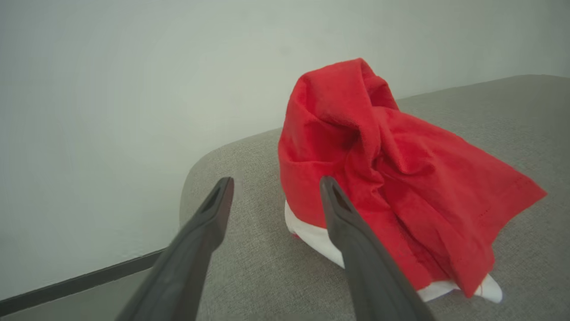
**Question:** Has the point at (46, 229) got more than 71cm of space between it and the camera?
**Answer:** No.

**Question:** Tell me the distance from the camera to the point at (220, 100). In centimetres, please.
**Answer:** Around 36.8cm.

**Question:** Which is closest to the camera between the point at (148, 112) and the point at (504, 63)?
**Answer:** The point at (148, 112).

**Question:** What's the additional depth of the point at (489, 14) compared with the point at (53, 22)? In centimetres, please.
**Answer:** Around 18.6cm.

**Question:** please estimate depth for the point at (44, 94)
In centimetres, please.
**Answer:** Around 28.1cm.

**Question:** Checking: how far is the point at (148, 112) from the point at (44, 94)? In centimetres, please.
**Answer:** Around 12.9cm.

